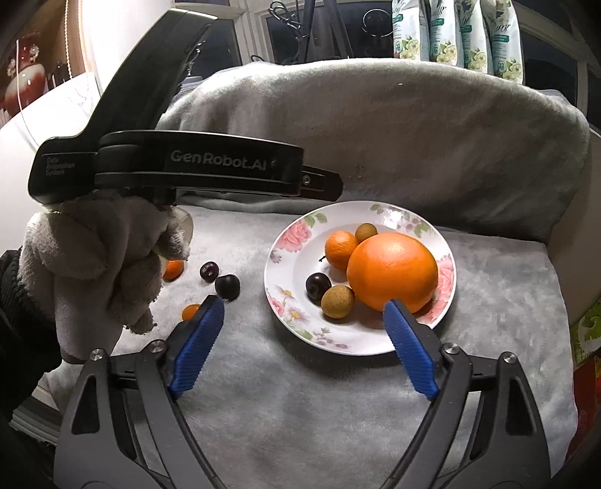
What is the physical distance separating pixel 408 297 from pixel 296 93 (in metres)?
0.221

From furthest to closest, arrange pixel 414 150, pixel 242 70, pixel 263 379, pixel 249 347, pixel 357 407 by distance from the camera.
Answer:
1. pixel 242 70
2. pixel 414 150
3. pixel 249 347
4. pixel 263 379
5. pixel 357 407

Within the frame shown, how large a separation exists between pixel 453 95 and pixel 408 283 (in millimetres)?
183

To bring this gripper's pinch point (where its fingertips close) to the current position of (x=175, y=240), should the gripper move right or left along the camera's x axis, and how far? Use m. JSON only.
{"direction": "left", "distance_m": 0.074}

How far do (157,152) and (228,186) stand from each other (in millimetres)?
29

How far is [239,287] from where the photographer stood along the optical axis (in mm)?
232

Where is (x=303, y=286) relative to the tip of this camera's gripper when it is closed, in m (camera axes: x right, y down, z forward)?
(0.000, 0.009, 0.087)

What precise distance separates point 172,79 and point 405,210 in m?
0.242

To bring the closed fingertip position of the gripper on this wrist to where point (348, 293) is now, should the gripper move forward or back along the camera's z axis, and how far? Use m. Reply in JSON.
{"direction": "forward", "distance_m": 0.054}

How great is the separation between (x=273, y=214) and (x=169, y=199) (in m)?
0.226

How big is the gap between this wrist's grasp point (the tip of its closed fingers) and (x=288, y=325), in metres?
0.048

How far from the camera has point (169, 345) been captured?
70mm

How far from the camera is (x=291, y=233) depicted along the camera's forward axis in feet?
0.814

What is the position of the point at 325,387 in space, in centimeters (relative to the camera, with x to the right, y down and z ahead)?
(1.8, 11.3, 14.8)

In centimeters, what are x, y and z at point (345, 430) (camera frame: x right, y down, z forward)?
(3.0, 13.5, 11.9)

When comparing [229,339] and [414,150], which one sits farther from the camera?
[414,150]

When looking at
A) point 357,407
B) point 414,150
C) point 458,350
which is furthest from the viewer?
point 414,150

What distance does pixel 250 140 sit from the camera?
7.7 cm

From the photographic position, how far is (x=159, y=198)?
0.098 metres

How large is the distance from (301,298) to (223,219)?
20.2cm

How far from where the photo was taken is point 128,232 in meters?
0.083

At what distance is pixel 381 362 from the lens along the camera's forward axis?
6.12 inches

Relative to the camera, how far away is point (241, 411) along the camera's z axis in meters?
0.138

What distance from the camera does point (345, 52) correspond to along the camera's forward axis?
230mm

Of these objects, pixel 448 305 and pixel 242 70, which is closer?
pixel 448 305

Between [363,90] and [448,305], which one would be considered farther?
[363,90]

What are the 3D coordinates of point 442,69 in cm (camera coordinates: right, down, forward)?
(13.5, -16.2, 14.7)
